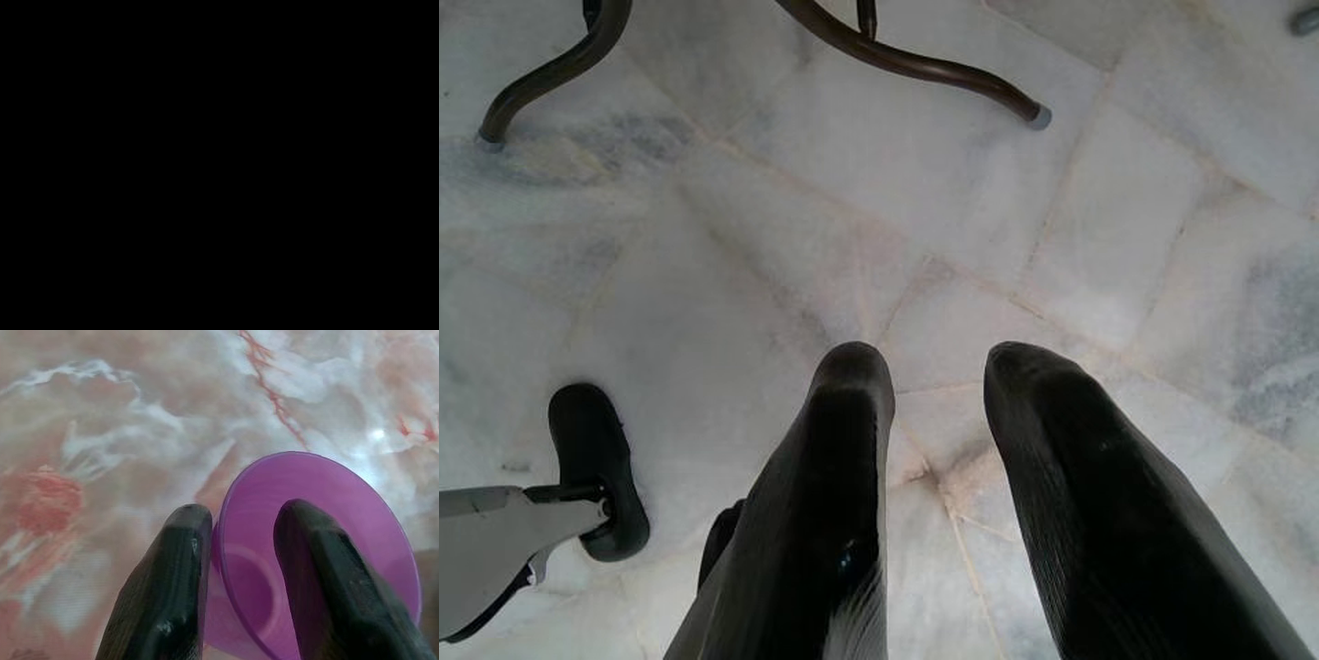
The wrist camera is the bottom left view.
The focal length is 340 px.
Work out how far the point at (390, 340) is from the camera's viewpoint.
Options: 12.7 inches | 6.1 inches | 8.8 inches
12.7 inches
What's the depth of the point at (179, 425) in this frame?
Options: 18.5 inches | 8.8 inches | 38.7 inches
8.8 inches
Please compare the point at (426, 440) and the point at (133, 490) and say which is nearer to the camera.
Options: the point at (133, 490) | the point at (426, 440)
the point at (133, 490)
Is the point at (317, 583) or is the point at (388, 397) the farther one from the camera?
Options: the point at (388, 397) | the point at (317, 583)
the point at (388, 397)
